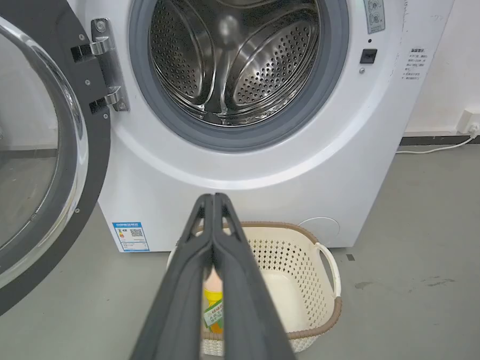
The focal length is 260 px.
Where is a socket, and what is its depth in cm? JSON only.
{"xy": [475, 115], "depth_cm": 96.2}
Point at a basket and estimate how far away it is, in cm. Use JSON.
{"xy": [287, 248], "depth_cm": 59.5}
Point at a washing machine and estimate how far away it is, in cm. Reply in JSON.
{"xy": [194, 65], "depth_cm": 73.3}
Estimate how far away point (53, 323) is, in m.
0.57
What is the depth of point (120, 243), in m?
0.66
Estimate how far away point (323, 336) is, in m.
0.53
